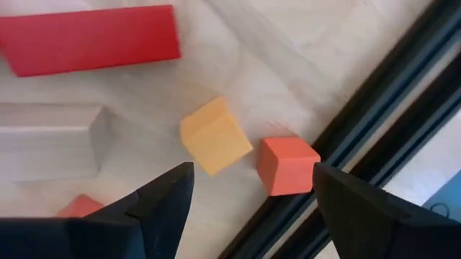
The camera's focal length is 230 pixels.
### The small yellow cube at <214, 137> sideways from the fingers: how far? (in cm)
Should be 2.0cm to the left.

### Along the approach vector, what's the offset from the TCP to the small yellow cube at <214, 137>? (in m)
Approximately 0.023m.

